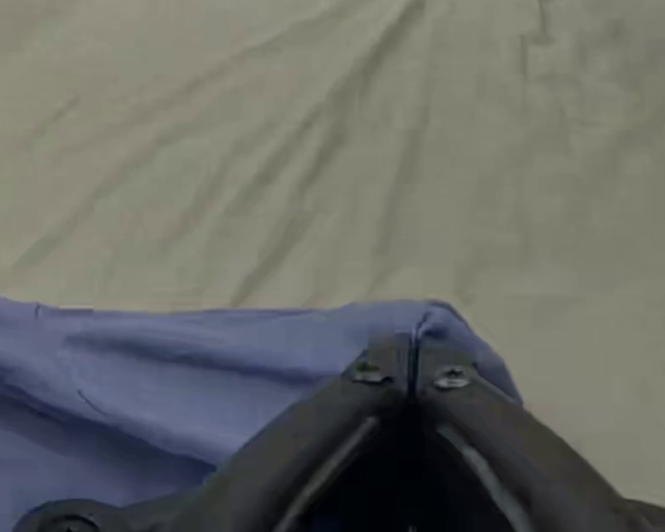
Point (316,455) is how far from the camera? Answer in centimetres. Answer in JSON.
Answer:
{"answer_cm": 7.8}
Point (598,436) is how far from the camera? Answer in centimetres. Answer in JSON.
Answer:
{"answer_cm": 23.4}
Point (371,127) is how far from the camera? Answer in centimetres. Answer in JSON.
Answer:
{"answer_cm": 38.6}
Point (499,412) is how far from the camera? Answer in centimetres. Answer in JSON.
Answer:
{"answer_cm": 8.3}
